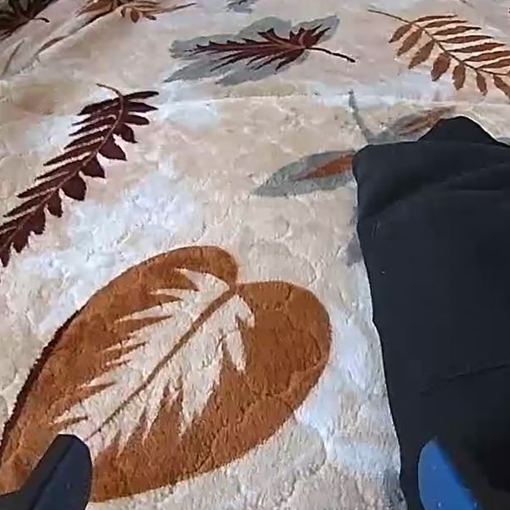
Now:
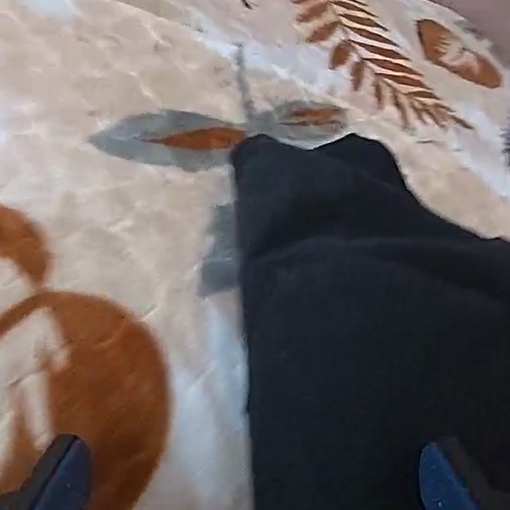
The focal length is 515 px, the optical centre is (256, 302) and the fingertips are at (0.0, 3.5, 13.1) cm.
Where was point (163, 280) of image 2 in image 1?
[319, 262]
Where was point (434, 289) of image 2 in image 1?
[499, 201]
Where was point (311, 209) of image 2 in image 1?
[404, 181]
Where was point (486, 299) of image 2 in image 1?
out of view
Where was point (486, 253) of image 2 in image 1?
out of view
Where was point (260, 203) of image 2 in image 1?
[363, 190]
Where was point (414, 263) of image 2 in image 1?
[477, 189]
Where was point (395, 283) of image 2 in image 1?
[464, 205]
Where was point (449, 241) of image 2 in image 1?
out of view
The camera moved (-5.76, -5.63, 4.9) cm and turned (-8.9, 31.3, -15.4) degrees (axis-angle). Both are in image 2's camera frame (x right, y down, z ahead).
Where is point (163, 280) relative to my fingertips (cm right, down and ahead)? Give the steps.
Same point in image 1: (319, 262)
Lens distortion: small
Corrected for the turn = (319, 262) rotated by (8.9, -31.3, 15.4) degrees = (46, 151)
Shift in y = 151 − 280 = -129 px
Pixels from centre = 151 − 302 = -151 px
Depth = (focal length × move down − pixels from centre × move ahead) ÷ shift = (515 × (-5.63) − (-151) × 4.9) ÷ (-129) = (-2899.45 − (-739.9)) ÷ (-129) = -2159.55 ÷ (-129) = 16.7 cm
Right of the camera = (x − centre x) × depth ÷ focal length = (163 − 256) × 16.7 ÷ 515 = -3.0 cm
Down from the camera = (y − centre y) × depth ÷ focal length = (280 − 302) × 16.7 ÷ 515 = -0.7 cm
From the fingertips = (right, down, depth) − fingertips = (-3.0, -0.7, 16.7) − (0.0, 3.5, 13.1) = (-3.0, -4.2, 3.6) cm
Would closing now pinch that exact spot? no
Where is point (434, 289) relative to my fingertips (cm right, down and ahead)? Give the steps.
Same point in image 1: (499, 201)
Lens distortion: too large to triangulate
Depth ≈ 15.8 cm
Right of the camera ≈ 5.7 cm
Down from the camera ≈ -0.4 cm
From the fingertips = (right, down, depth) − fingertips = (5.7, -0.4, 15.8) − (0.0, 3.5, 13.1) = (5.7, -3.9, 2.7) cm
Would closing now pinch that exact spot? no
